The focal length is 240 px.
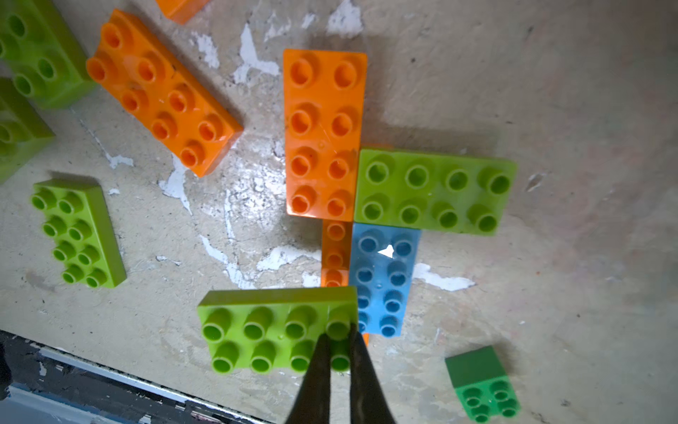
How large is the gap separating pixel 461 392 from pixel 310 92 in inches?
7.05

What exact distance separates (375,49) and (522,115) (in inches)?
2.79

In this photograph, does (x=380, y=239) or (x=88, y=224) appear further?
(x=88, y=224)

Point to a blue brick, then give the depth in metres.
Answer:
(383, 283), 0.122 metres

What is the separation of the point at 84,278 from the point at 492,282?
0.250 meters

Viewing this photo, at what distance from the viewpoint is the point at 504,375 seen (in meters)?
0.139

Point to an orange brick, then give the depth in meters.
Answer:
(325, 135), 0.098 meters

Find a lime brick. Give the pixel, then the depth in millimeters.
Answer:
(434, 191), 102 millimeters

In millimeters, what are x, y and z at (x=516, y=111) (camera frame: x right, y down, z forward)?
(79, -41, 105)

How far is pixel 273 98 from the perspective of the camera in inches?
4.48

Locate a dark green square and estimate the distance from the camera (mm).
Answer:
(480, 382), 143 mm

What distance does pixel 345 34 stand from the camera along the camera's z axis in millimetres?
102

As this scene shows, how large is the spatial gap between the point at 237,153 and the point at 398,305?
0.113 m

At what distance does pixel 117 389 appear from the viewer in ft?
0.705

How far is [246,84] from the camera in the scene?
11.3 centimetres

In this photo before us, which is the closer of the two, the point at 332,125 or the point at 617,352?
the point at 332,125

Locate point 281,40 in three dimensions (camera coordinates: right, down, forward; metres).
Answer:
(-0.024, -0.070, 0.105)

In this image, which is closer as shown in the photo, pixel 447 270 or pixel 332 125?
pixel 332 125

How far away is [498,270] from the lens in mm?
135

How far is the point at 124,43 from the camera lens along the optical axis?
9.9 centimetres

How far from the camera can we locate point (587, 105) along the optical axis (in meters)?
0.102
